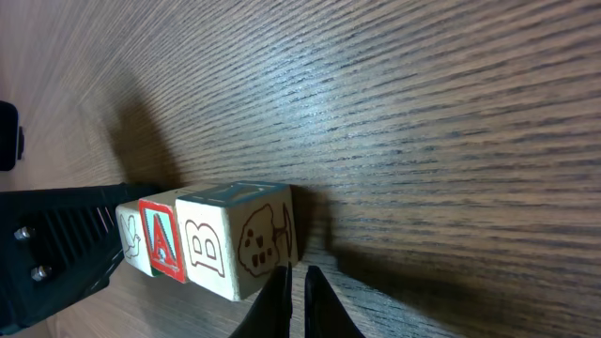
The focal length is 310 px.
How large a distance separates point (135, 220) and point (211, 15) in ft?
0.30

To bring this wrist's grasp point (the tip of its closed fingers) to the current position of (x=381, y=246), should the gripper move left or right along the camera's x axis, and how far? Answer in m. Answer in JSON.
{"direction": "right", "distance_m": 0.025}

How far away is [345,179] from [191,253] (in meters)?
0.06

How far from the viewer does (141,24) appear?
6.14 inches

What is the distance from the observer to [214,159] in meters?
0.14

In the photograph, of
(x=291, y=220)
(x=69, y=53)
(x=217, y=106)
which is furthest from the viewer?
(x=69, y=53)

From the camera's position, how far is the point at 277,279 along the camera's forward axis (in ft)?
0.26

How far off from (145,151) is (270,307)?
14.8cm

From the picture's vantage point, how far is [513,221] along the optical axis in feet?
0.22

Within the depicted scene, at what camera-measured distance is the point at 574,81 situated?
57 mm

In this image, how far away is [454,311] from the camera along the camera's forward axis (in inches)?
3.10

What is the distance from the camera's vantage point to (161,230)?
0.12m

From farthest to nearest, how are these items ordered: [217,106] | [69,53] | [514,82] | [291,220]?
[69,53] → [217,106] → [291,220] → [514,82]

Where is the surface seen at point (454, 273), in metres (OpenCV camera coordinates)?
(0.040, 0.027, 0.077)

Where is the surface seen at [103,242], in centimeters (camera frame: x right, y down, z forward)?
(-10.1, 3.9, 15.8)

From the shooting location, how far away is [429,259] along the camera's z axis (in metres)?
0.08

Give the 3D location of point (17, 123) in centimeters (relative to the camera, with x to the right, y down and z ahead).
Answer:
(-17.1, -2.7, 18.5)

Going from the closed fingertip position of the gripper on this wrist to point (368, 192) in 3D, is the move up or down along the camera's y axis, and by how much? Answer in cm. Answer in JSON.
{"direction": "up", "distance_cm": 2.8}

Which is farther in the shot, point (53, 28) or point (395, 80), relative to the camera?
point (53, 28)

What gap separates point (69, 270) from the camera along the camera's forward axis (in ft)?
0.49

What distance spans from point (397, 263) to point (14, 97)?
557 millimetres

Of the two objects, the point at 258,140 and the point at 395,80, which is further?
the point at 258,140

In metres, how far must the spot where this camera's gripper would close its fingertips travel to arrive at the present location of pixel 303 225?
0.02

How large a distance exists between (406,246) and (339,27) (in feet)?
0.21

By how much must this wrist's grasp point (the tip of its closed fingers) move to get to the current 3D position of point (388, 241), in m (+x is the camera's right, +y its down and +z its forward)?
(0.026, -0.014, -0.007)

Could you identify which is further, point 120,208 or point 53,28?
point 53,28

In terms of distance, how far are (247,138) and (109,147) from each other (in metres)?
0.15
